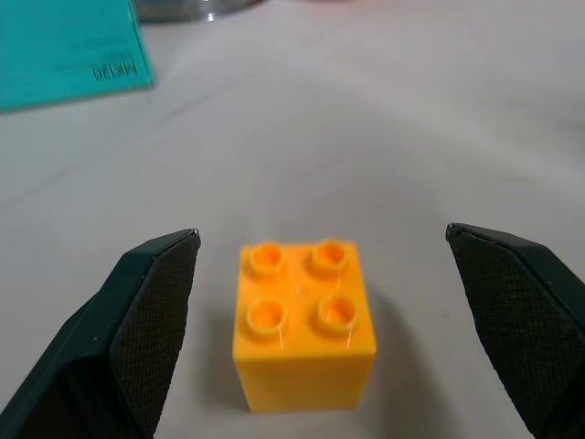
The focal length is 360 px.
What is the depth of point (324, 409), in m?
0.101
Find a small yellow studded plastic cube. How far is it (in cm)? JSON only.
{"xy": [305, 326], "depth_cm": 8.4}
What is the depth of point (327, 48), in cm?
28.0
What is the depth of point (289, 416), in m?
0.100
